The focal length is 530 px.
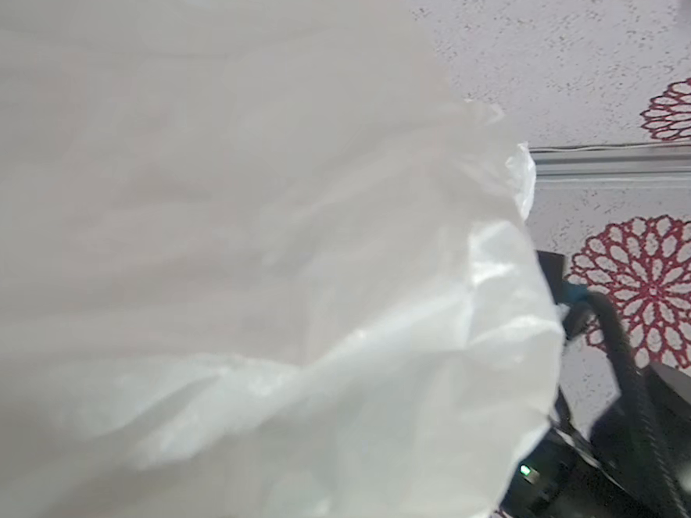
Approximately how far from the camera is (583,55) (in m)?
0.684

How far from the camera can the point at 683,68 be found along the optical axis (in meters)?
0.687

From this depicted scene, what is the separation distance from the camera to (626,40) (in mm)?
654

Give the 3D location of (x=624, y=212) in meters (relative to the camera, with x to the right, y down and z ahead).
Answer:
(0.397, -0.064, 0.861)

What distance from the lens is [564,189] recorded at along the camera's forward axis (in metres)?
0.903

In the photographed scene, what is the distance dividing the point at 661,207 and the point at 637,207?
0.092ft

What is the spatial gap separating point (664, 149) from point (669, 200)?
0.068 meters

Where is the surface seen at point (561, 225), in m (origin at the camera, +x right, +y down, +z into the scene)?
(0.322, -0.048, 0.888)

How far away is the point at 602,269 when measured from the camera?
2.786 feet

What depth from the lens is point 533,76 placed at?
0.731m

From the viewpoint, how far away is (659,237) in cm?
83.6

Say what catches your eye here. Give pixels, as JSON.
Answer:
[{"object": "bag", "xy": [23, 209]}]

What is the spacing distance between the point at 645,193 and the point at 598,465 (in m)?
0.643

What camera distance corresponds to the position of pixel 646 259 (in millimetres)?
836
